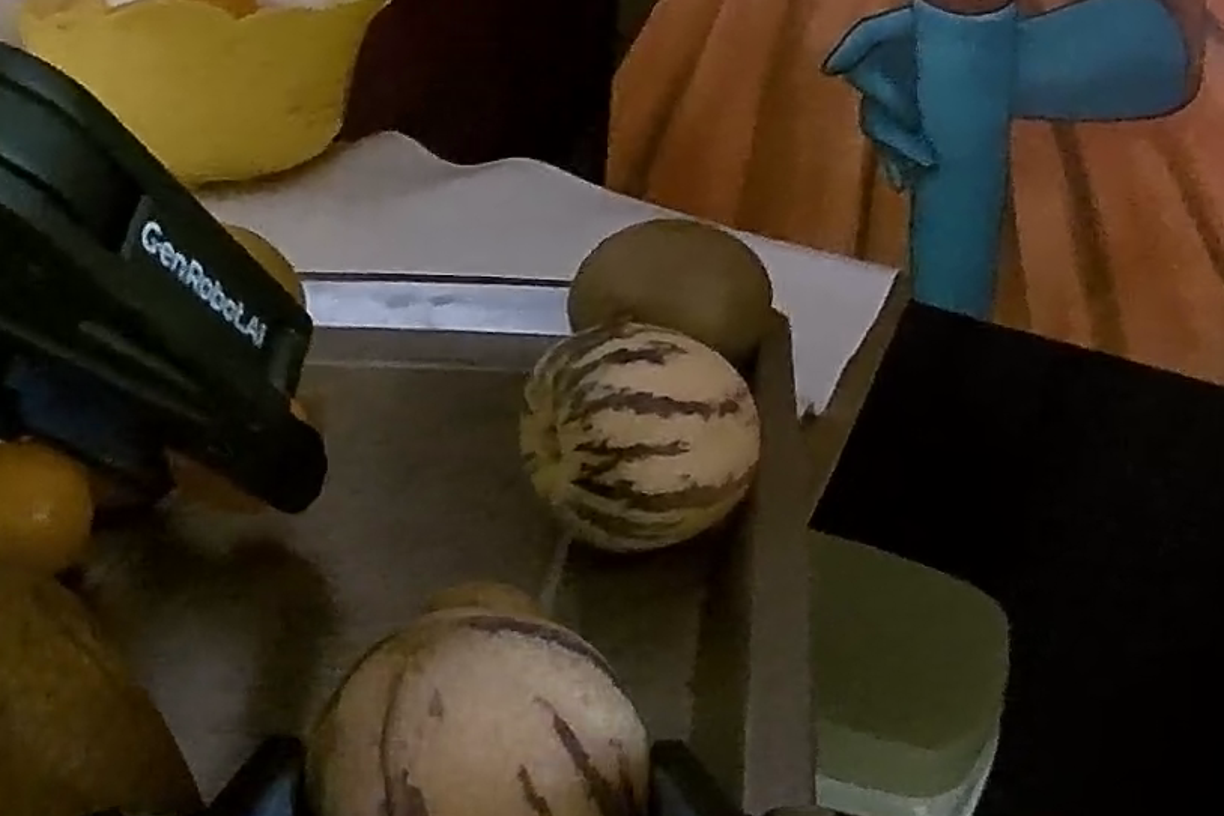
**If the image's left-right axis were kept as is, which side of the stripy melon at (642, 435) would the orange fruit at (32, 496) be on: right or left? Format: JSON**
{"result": "left"}

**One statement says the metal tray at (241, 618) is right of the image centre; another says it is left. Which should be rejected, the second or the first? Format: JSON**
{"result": "the first"}

